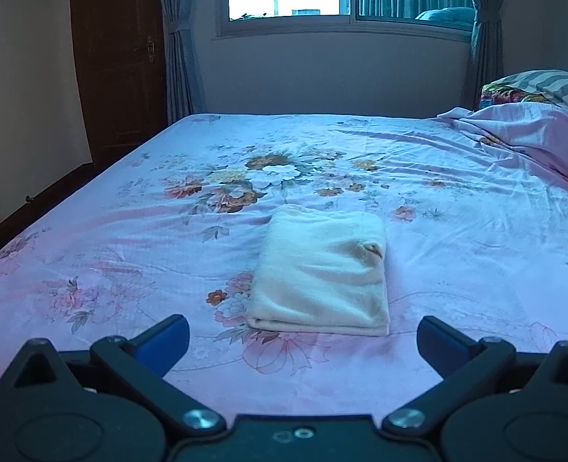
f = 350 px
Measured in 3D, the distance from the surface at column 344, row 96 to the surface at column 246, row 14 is 0.89 meters.
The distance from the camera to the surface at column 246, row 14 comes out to 2.02 meters.
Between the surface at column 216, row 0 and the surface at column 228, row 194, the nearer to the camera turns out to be the surface at column 228, row 194.
